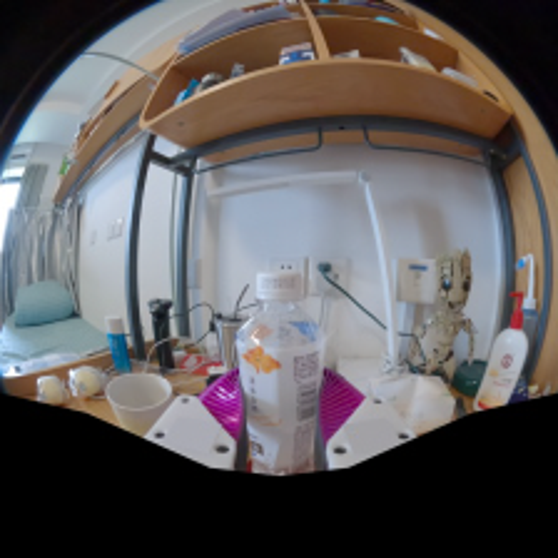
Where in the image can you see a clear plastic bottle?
[282, 374]

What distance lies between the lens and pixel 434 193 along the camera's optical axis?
359 mm

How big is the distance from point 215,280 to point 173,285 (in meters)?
0.14

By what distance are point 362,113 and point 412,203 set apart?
8.41 inches

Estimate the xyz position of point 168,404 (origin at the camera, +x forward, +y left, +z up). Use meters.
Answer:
(0.181, 0.121, -0.137)

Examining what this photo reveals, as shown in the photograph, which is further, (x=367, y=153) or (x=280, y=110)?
(x=367, y=153)

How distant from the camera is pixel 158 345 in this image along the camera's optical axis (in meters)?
0.37

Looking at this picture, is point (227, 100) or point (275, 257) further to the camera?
point (275, 257)

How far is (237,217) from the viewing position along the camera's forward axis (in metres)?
0.52

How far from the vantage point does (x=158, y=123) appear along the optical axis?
0.959 feet

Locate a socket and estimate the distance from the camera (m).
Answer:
[342, 285], 0.446 m

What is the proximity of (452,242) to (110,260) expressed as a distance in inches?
48.28

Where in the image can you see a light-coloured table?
(98, 407)

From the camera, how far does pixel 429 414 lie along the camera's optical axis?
0.18 meters

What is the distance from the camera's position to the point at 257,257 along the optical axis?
0.51 m

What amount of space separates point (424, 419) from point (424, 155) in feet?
1.70

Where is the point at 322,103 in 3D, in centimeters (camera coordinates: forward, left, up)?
(28.3, -7.4, 30.7)

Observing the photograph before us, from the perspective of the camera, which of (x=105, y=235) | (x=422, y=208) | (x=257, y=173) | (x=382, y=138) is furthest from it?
(x=105, y=235)

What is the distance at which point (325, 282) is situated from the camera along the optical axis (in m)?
0.46

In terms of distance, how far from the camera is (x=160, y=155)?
41.3cm
